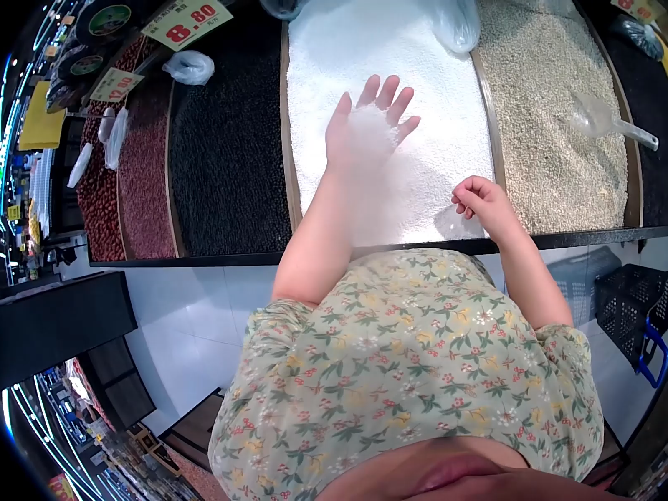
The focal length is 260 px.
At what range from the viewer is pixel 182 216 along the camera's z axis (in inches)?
25.95

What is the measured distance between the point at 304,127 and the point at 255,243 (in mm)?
284

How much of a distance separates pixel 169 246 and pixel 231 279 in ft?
3.75

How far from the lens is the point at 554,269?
107.7 cm

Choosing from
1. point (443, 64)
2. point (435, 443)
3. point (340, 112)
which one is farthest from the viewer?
point (443, 64)

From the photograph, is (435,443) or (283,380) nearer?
(435,443)

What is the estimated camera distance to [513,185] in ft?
1.33

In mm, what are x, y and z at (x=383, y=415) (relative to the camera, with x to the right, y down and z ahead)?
(35, 126, 164)

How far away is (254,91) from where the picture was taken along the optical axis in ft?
1.53

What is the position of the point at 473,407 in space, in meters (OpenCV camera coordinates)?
(0.104, 0.124, 0.150)

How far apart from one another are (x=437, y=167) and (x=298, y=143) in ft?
0.90

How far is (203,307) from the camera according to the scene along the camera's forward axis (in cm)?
211.3

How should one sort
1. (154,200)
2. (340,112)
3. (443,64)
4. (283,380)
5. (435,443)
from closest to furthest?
(435,443), (283,380), (340,112), (443,64), (154,200)

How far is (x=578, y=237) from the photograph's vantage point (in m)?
0.35

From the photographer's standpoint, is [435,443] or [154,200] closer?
[435,443]

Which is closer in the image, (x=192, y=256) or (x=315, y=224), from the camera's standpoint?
(x=315, y=224)

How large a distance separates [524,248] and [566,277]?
136.5cm

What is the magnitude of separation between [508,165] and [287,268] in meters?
0.46

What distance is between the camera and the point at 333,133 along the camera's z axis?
12.38 inches

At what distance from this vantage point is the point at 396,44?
356 millimetres

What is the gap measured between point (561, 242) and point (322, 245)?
0.48 metres

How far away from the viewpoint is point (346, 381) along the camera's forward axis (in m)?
0.19

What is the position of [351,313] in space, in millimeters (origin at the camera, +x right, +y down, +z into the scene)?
(17, 63, 253)
